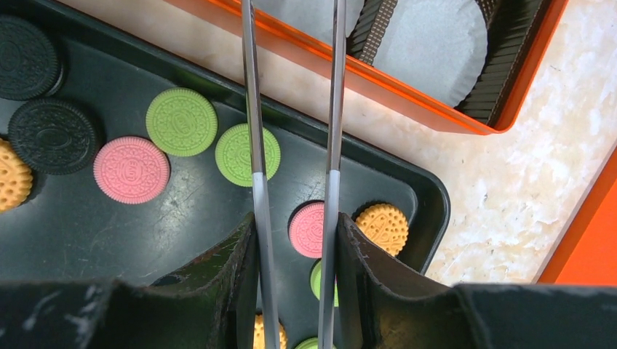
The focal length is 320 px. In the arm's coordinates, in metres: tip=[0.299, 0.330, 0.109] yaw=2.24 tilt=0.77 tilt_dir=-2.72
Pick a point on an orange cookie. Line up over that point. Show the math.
Orange cookie: pixel (382, 221)
Going straight down, the gripper lands at: (275, 189)
Gap right in the image ≈ 0.084 m
Gap up in the image ≈ -0.028 m
Image right, in the arm's axes = (cos(yaw), sin(yaw)) = (cos(2.24), sin(2.24)) = (-0.620, 0.784)
Image up, in the arm's axes = (-sin(yaw), cos(yaw)) = (-0.784, -0.620)
Move = gap right × image right + gap up × image up = 0.084 × (-0.620, 0.784) + (-0.028) × (-0.784, -0.620) = (-0.030, 0.083) m
New position = tip + move = (0.299, 0.330) + (-0.030, 0.083) = (0.269, 0.413) m
Length of the move = √((-0.030)² + 0.083²) = 0.088 m
Already lined up (within 0.02 m)? 0.088 ≥ 0.02, so no
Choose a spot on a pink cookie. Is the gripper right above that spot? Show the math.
Pink cookie: pixel (132, 163)
Going straight down, the gripper lands at: (275, 189)
Gap right in the image ≈ -0.094 m
Gap up in the image ≈ 0.021 m
Image right, in the arm's axes = (cos(yaw), sin(yaw)) = (cos(2.24), sin(2.24)) = (-0.620, 0.784)
Image up, in the arm's axes = (-sin(yaw), cos(yaw)) = (-0.784, -0.620)
Move = gap right × image right + gap up × image up = -0.094 × (-0.620, 0.784) + 0.021 × (-0.784, -0.620) = (0.042, -0.087) m
New position = tip + move = (0.299, 0.330) + (0.042, -0.087) = (0.341, 0.243) m
Length of the move = √(0.042² + (-0.087)²) = 0.097 m
Lined up (within 0.02 m)? 0.097 ≥ 0.02, so no
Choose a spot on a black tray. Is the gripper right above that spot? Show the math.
Black tray: pixel (76, 235)
Going straight down, the gripper lands at: (275, 189)
Gap right in the image ≈ -0.135 m
Gap up in the image ≈ -0.027 m
Image right, in the arm's axes = (cos(yaw), sin(yaw)) = (cos(2.24), sin(2.24)) = (-0.620, 0.784)
Image up, in the arm's axes = (-sin(yaw), cos(yaw)) = (-0.784, -0.620)
Move = gap right × image right + gap up × image up = -0.135 × (-0.620, 0.784) + (-0.027) × (-0.784, -0.620) = (0.105, -0.089) m
New position = tip + move = (0.299, 0.330) + (0.105, -0.089) = (0.404, 0.241) m
Length of the move = √(0.105² + (-0.089)²) = 0.138 m
Lined up (within 0.02 m)? 0.138 ≥ 0.02, so no
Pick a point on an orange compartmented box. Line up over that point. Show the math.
Orange compartmented box: pixel (521, 21)
Going straight down, the gripper lands at: (275, 189)
Gap right in the image ≈ 0.170 m
Gap up in the image ≈ 0.121 m
Image right, in the arm's axes = (cos(yaw), sin(yaw)) = (cos(2.24), sin(2.24)) = (-0.620, 0.784)
Image up, in the arm's axes = (-sin(yaw), cos(yaw)) = (-0.784, -0.620)
Move = gap right × image right + gap up × image up = 0.170 × (-0.620, 0.784) + 0.121 × (-0.784, -0.620) = (-0.200, 0.058) m
New position = tip + move = (0.299, 0.330) + (-0.200, 0.058) = (0.099, 0.388) m
Length of the move = √((-0.200)² + 0.058²) = 0.208 m
Already lined up (within 0.02 m)? 0.208 ≥ 0.02, so no
